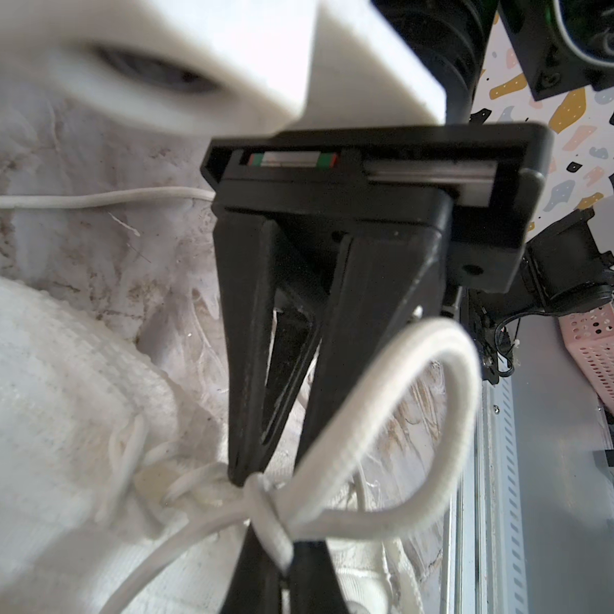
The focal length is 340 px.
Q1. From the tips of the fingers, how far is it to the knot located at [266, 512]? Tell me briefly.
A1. The separation between the fingertips and the knot located at [266, 512] measures 0.023 metres.

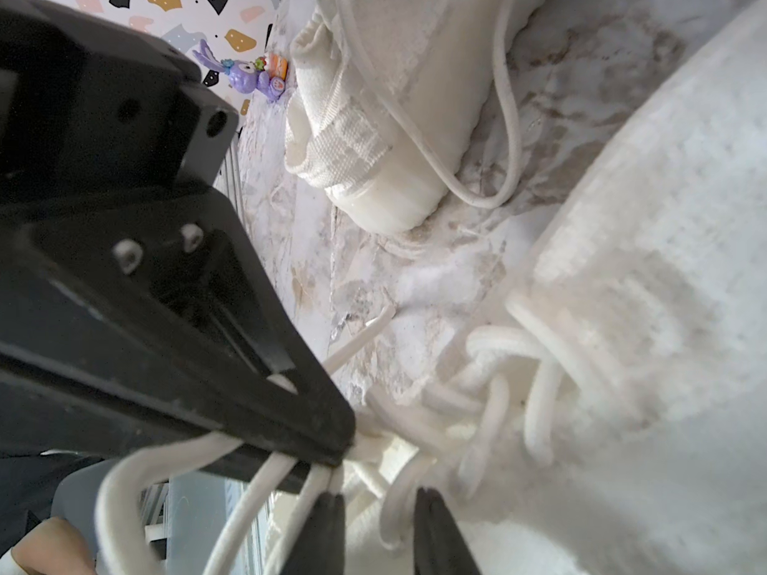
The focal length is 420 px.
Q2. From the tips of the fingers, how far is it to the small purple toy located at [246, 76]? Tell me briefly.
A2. The separation between the fingertips and the small purple toy located at [246, 76] measures 0.439 metres.

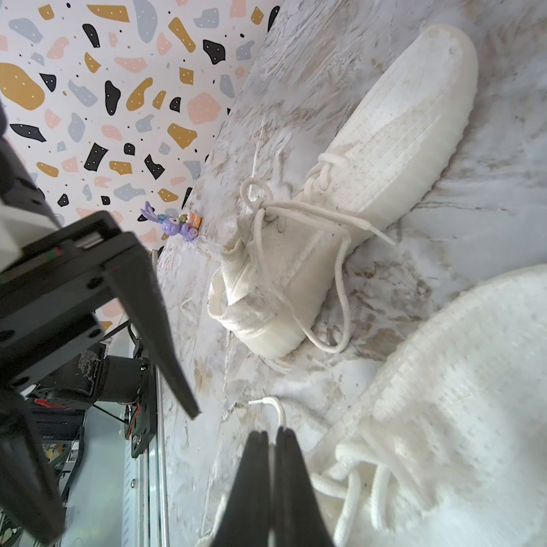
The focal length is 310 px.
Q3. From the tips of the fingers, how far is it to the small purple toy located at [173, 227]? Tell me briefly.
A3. The separation between the fingertips and the small purple toy located at [173, 227] measures 0.442 metres.

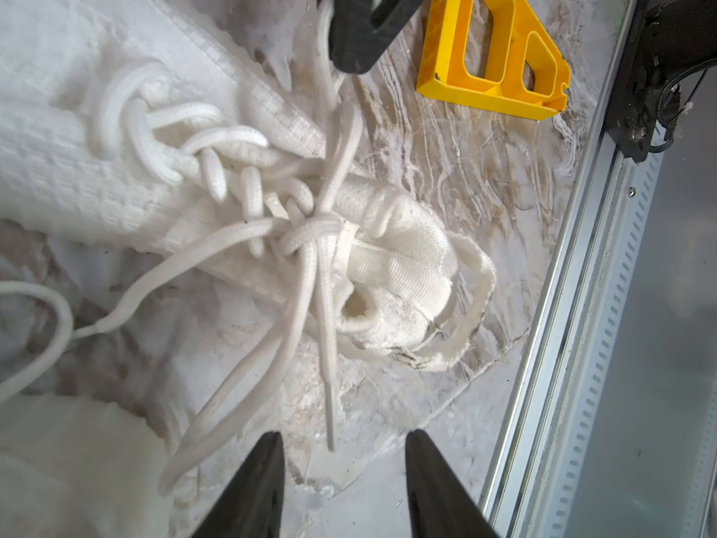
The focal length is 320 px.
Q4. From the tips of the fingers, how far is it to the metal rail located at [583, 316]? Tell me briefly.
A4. The separation between the fingertips and the metal rail located at [583, 316] measures 0.295 metres.

